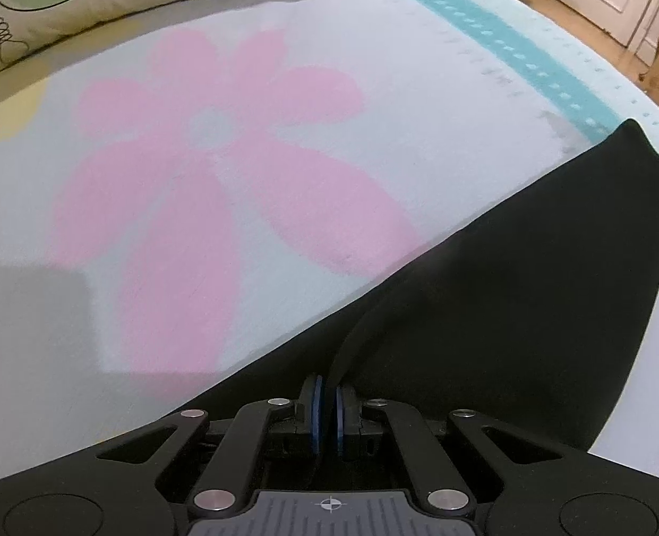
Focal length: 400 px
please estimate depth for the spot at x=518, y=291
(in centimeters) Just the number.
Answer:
18.3
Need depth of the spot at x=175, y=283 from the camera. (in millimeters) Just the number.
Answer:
170
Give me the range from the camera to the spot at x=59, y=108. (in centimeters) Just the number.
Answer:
22.9
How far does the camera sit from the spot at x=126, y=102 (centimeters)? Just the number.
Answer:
23.3
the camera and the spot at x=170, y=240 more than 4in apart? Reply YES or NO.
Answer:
YES.
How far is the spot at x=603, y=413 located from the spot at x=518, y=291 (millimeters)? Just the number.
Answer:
76
